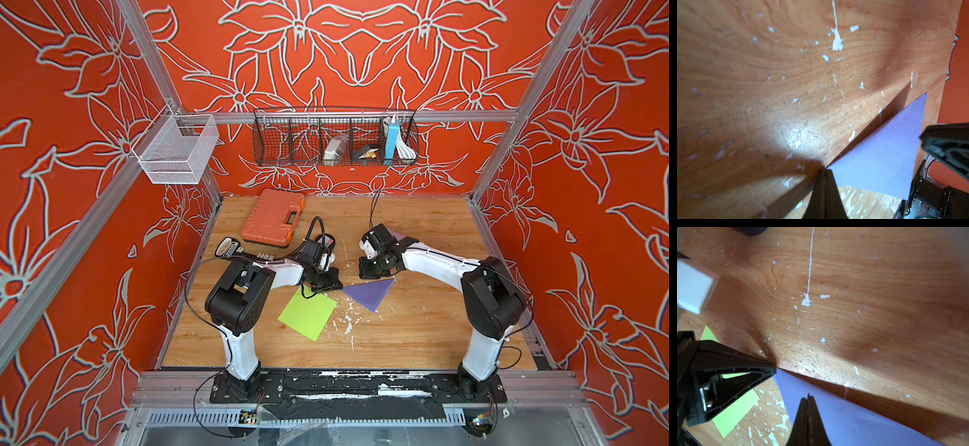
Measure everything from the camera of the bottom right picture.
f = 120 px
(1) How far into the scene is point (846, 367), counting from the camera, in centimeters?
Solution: ~13.4 centimeters
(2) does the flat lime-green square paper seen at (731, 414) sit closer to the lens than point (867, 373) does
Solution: no
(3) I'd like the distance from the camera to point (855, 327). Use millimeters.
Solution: ~125 millimeters
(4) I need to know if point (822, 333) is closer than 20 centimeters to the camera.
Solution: yes
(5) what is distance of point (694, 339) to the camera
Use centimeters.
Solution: ~10.7 centimeters
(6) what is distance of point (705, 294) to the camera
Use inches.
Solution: ~2.9 inches
